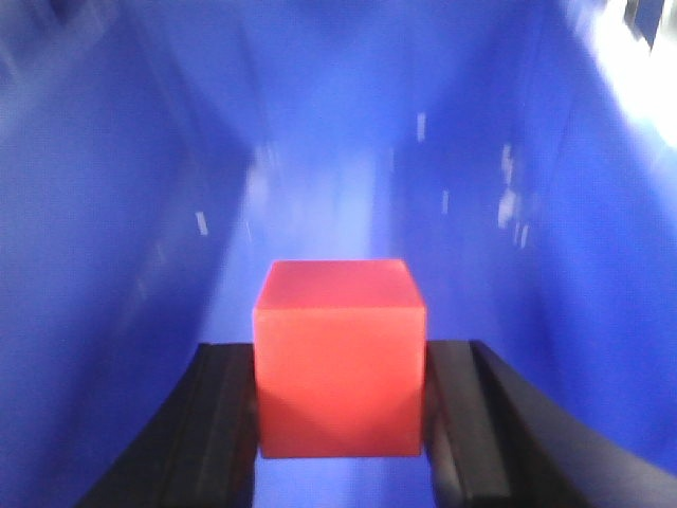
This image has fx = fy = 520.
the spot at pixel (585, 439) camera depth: 0.075m
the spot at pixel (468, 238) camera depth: 0.414m
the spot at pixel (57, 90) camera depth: 0.340m
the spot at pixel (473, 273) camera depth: 0.391m
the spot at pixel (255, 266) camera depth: 0.415m
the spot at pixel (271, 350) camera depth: 0.103m
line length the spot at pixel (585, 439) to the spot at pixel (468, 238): 0.346m
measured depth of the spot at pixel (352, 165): 0.485m
